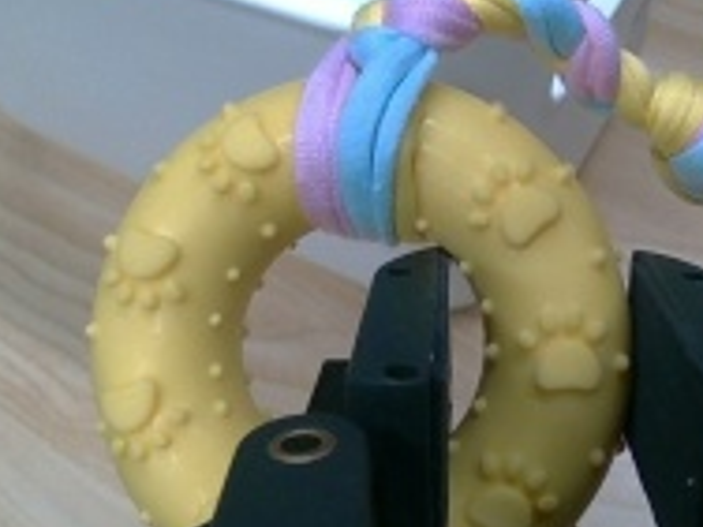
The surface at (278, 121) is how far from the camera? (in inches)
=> Depth: 4 inches.
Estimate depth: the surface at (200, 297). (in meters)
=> About 0.10 meters from the camera.
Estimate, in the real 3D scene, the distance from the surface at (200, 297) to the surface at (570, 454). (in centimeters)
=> Around 5 centimeters.
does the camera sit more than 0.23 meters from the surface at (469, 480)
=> Nope.
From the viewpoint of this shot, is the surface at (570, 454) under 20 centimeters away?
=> Yep.
